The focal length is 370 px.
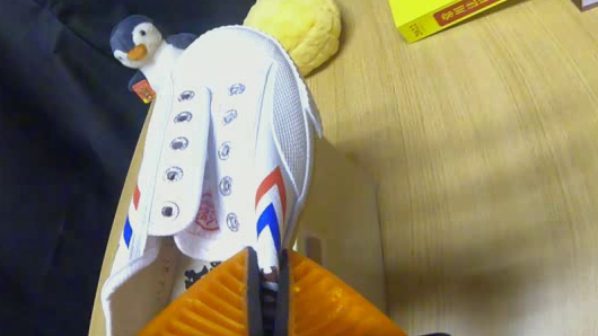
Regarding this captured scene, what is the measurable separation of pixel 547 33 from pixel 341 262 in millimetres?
379

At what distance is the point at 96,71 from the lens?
0.921 m

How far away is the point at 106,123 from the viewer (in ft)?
3.191

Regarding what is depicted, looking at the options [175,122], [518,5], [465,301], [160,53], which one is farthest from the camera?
[160,53]

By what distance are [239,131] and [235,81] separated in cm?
3.1

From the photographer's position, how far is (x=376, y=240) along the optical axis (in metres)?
0.345

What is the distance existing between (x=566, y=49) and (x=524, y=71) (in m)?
0.067

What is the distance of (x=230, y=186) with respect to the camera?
160mm

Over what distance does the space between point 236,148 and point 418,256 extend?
24.5 cm

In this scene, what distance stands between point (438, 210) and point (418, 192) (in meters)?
0.033

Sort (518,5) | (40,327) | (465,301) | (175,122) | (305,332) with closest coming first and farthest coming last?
(305,332) → (175,122) → (465,301) → (518,5) → (40,327)

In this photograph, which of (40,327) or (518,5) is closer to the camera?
(518,5)

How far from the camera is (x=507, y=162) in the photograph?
1.057ft

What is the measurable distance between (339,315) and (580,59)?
40.5 centimetres

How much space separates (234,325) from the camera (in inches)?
3.92

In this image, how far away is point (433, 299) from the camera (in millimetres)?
300

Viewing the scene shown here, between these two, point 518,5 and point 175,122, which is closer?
point 175,122

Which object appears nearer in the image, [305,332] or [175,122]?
[305,332]

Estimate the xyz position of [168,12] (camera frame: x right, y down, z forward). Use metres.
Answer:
(-0.329, -0.440, 0.813)

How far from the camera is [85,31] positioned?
2.755 ft

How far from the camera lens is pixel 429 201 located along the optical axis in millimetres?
353

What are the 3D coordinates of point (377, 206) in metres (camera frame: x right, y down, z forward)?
(0.082, 0.049, 0.383)

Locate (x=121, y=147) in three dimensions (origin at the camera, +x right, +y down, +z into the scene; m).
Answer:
(-0.526, -0.054, 1.014)
